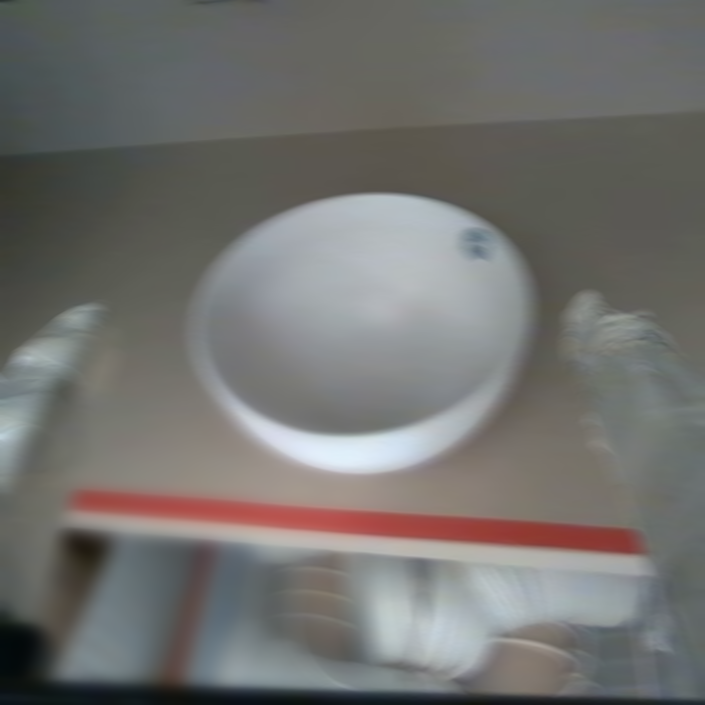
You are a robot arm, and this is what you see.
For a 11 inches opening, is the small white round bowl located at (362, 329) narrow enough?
yes
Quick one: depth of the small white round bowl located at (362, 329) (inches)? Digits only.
10.9
